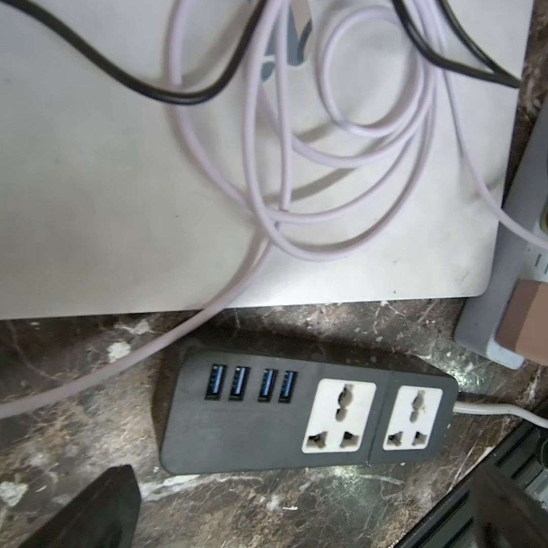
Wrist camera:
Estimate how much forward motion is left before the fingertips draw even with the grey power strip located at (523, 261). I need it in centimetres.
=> 13.7 cm
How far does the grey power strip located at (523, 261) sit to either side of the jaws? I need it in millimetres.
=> 140 mm right
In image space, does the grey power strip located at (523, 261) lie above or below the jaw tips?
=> above
